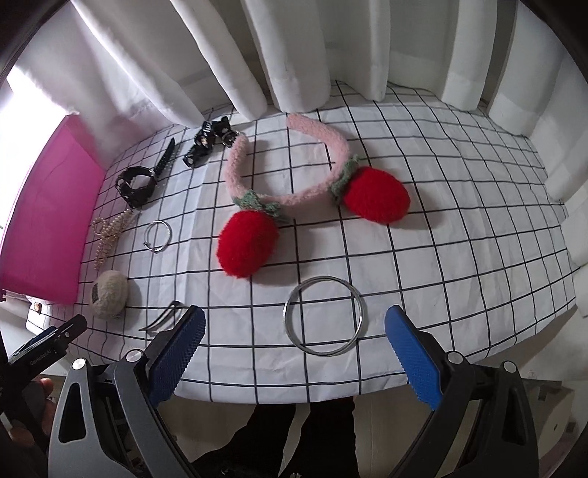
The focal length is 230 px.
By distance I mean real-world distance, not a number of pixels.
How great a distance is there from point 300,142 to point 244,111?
10.9 centimetres

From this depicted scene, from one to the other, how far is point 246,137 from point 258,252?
0.557 ft

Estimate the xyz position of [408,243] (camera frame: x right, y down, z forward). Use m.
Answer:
(0.112, -0.007, 0.205)

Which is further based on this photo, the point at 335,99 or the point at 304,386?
the point at 335,99

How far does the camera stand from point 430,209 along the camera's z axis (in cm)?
21.2

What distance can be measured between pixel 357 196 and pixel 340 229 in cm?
3.8

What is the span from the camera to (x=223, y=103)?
1.137ft

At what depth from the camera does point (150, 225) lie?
0.881 ft

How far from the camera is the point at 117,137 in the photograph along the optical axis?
338 mm

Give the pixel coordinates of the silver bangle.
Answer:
(325, 315)

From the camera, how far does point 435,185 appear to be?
220mm

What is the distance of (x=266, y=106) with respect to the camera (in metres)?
0.301

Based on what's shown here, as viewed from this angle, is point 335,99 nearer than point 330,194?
No

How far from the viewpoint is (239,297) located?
0.703 ft

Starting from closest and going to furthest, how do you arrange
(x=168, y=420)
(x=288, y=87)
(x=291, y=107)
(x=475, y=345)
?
(x=475, y=345) < (x=288, y=87) < (x=291, y=107) < (x=168, y=420)

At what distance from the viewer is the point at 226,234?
0.203m

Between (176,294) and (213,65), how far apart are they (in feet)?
0.960

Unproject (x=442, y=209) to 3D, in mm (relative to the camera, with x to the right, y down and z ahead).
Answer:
(163, -46, 210)
